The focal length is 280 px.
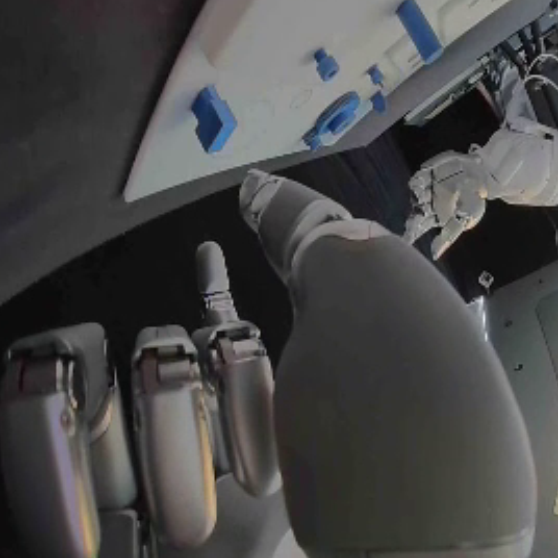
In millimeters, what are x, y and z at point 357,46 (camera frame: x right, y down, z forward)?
(56, -139, 179)

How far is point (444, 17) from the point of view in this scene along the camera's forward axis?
0.200 metres

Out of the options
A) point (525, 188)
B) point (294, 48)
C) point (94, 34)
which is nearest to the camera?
point (94, 34)

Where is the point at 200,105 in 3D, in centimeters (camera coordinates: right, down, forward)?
(-4.3, -7.7, 14.2)

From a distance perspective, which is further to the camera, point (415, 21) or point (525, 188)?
point (525, 188)

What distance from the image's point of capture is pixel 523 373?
1.572 m

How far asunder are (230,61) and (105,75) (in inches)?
2.20

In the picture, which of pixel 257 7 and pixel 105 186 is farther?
pixel 105 186

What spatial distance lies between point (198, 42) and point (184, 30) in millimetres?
10

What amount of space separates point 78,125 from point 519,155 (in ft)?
1.612

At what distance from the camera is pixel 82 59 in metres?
0.083

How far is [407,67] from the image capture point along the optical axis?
0.288 meters

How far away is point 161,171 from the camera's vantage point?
187 mm

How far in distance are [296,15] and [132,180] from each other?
0.130m

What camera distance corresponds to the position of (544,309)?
1.737 meters

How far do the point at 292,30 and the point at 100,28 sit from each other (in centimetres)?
8.8

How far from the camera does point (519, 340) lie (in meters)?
1.787

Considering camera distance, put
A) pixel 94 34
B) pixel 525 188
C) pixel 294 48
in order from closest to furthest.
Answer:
pixel 94 34, pixel 294 48, pixel 525 188

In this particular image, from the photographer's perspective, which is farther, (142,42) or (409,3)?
(409,3)

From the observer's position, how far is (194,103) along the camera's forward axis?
0.470ft

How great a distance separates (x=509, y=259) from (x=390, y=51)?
2.977 metres

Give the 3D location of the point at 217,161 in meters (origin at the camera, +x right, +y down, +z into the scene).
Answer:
(-0.053, -0.081, 0.234)

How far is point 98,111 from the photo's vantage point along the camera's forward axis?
111 mm
